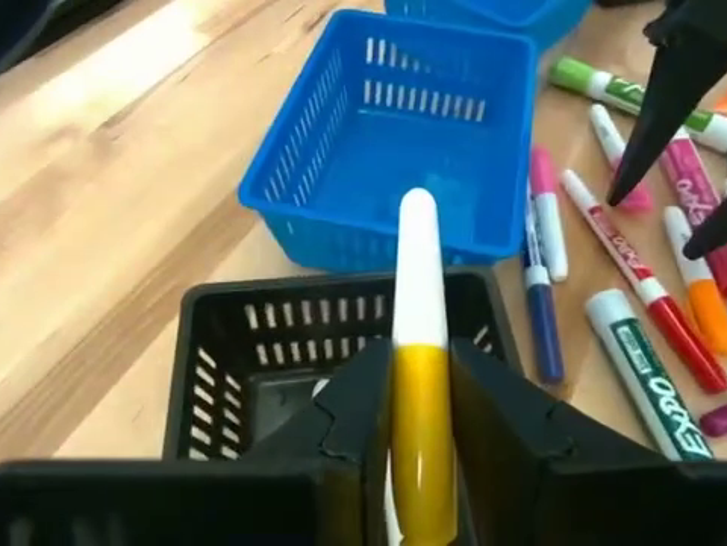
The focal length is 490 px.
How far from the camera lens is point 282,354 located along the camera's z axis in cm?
20.5

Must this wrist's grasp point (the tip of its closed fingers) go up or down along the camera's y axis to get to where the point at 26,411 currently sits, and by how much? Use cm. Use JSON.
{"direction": "down", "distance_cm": 3.8}

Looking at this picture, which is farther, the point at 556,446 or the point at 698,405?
the point at 698,405

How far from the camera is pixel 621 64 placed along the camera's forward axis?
0.350 meters

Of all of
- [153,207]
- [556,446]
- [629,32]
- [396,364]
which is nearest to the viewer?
[556,446]

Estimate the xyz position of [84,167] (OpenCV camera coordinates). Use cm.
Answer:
(-16.1, -6.1, 28.6)

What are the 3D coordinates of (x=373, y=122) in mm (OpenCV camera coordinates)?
(6, -95, 309)

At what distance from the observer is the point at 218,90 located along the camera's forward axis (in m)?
0.327

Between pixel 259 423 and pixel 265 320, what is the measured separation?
4.7 centimetres

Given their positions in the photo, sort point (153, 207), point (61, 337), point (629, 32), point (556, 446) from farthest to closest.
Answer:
point (629, 32), point (153, 207), point (61, 337), point (556, 446)

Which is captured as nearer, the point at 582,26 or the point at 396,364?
the point at 396,364

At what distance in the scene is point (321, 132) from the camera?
27.1 cm

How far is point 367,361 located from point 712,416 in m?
0.186

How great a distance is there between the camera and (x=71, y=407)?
207 millimetres

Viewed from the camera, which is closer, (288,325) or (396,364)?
(396,364)

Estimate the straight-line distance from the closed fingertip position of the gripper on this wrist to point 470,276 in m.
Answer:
0.079

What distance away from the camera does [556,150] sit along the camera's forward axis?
0.981 feet

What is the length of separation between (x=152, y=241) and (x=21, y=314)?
0.067 meters

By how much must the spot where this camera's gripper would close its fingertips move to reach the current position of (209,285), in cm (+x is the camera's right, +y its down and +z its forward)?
(-6.8, -1.5, 6.8)

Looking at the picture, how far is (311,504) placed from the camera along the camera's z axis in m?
0.036

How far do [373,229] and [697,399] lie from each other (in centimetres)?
16.2

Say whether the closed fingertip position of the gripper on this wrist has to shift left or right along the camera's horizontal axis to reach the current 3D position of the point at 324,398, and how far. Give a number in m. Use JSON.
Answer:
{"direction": "left", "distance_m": 0.019}

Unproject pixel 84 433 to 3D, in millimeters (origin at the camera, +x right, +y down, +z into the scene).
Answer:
(-114, 65, 202)

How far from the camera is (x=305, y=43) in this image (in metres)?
0.360

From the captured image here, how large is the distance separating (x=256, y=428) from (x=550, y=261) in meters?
0.159

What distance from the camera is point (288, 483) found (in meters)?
0.035

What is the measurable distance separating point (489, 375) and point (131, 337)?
191 mm
